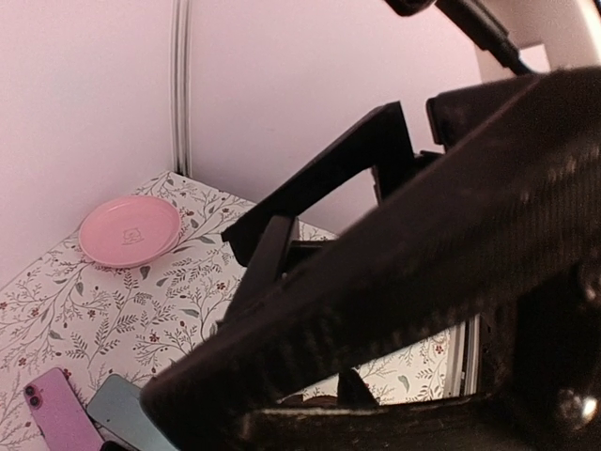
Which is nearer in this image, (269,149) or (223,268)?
(223,268)

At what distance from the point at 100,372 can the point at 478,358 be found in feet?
1.840

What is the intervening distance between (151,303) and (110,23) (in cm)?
48.4

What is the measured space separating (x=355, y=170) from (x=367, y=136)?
0.013 meters

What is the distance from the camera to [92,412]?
28.5 cm

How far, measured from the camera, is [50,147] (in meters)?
0.419

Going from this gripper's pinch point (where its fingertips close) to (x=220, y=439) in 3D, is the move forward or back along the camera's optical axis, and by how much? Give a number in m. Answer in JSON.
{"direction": "back", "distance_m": 0.054}

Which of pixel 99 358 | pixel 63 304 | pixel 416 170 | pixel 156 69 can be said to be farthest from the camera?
pixel 156 69

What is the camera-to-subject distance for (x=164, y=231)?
1.843 ft

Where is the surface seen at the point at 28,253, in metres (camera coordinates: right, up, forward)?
(-0.482, -0.057, 0.433)

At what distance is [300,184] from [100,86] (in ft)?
1.822

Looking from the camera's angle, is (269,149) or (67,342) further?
(269,149)

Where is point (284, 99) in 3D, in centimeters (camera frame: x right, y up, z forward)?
(-2.6, 23.3, 58.4)

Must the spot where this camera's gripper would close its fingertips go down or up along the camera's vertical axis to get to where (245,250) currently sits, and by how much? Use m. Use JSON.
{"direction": "up", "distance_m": 0.041}

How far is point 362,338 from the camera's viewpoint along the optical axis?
3.1 cm

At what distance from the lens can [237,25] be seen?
1.756 feet

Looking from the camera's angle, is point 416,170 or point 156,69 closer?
point 416,170

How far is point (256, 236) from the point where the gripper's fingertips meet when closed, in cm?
5.3

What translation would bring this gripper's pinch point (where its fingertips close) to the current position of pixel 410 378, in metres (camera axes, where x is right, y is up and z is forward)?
(0.162, -0.173, 0.309)

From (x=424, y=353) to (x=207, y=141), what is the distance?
627 millimetres

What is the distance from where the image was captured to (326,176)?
110 mm

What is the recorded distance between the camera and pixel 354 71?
1.648 ft

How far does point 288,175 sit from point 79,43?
1.591 ft

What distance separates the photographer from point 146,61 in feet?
1.771

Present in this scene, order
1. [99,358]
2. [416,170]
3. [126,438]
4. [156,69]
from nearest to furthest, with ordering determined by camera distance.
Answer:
[416,170]
[126,438]
[99,358]
[156,69]

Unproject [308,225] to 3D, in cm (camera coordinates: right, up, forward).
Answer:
(2.2, -1.0, 65.1)

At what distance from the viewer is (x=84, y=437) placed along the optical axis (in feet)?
0.848
